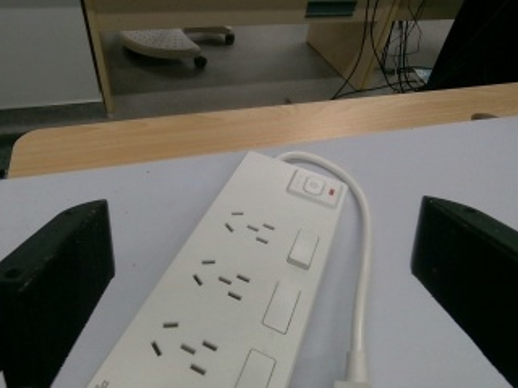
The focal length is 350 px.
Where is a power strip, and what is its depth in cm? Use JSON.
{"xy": [214, 335], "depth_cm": 18.4}
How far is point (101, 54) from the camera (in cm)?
126.7
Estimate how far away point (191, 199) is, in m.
0.283
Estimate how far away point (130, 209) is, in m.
0.271
